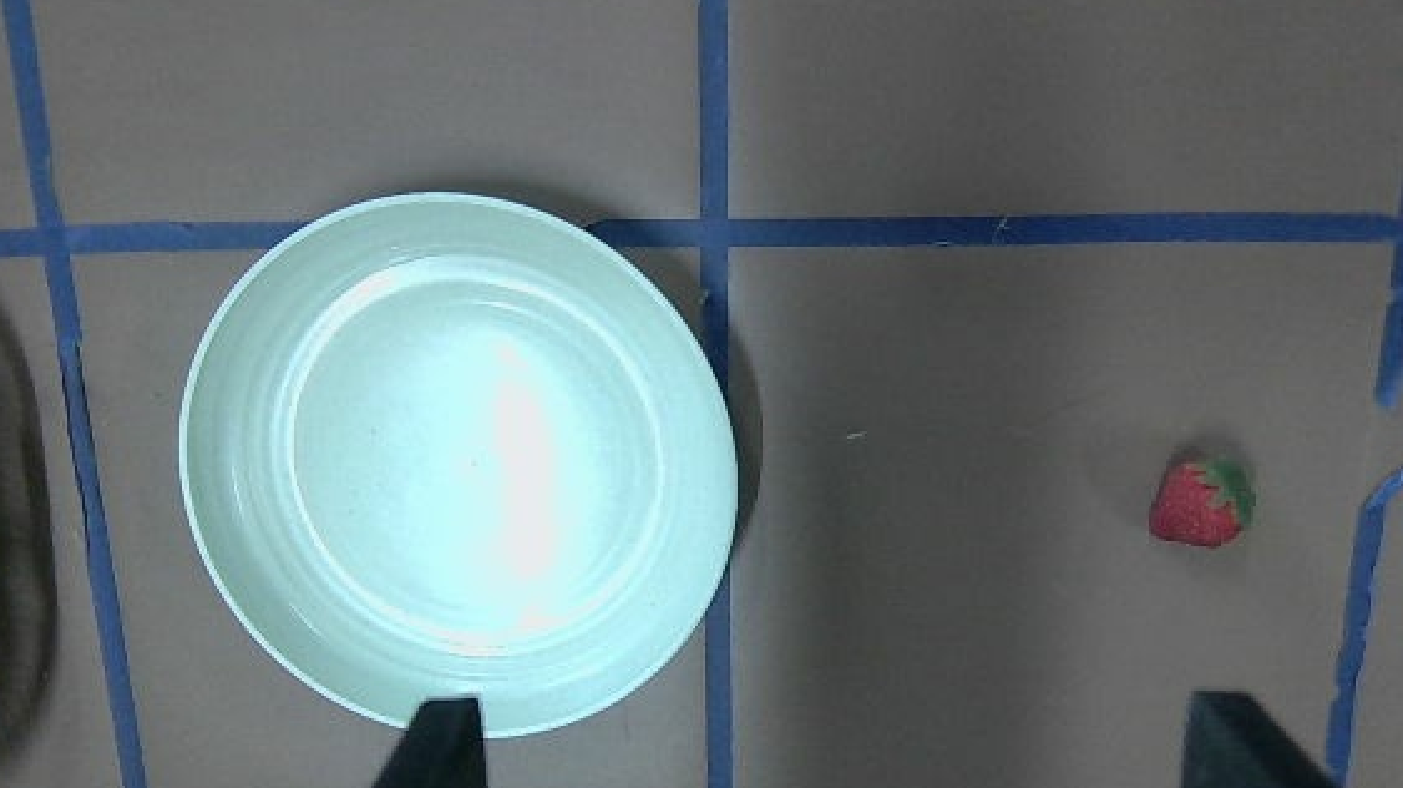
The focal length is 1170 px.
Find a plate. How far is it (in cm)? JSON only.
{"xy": [459, 477], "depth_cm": 42.6}
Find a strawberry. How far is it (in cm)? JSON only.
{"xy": [1207, 494], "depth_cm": 39.3}
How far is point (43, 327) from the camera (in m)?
0.42
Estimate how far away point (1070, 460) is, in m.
0.42
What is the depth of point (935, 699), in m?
0.45
